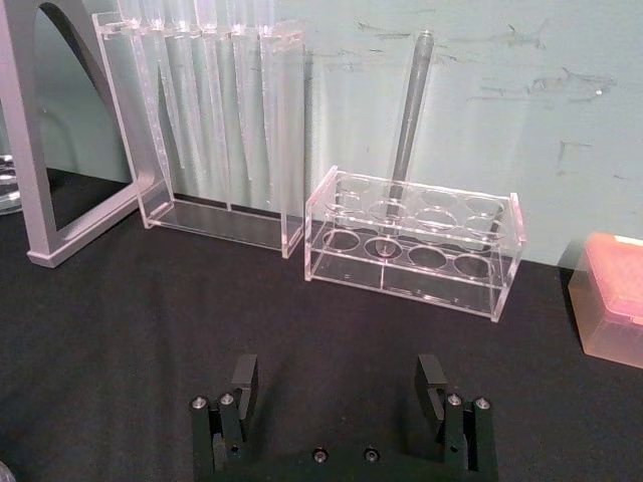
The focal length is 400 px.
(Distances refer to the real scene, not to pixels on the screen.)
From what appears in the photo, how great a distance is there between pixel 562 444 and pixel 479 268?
0.15 meters

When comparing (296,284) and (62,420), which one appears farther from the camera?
(296,284)

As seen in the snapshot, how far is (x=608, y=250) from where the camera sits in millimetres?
290

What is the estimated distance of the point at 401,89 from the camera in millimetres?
318

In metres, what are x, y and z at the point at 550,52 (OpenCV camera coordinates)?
(0.161, -0.131, 0.273)

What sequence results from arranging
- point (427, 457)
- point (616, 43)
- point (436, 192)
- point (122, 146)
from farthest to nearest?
1. point (122, 146)
2. point (436, 192)
3. point (616, 43)
4. point (427, 457)

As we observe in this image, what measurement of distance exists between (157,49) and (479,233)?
311 mm

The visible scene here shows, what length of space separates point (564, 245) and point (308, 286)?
225 mm

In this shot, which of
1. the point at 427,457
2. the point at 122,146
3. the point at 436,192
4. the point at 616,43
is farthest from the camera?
the point at 122,146

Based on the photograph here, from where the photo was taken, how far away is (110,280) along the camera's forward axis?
322mm

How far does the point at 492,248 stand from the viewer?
0.35 metres

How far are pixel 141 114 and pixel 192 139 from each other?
0.196 ft

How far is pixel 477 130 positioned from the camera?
0.32 meters

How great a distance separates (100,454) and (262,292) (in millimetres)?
147

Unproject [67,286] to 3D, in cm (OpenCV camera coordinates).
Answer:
(-20.1, 3.6, 31.4)

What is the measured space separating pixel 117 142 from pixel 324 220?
0.26 metres

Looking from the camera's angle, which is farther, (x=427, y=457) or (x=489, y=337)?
(x=489, y=337)

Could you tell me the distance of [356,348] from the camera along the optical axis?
0.888 ft

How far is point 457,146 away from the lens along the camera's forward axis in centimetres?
32.7

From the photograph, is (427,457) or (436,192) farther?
(436,192)

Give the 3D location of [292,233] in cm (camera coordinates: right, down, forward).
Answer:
(-2.4, -0.7, 36.7)

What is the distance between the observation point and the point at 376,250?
0.35 m

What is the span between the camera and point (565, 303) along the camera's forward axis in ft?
1.02
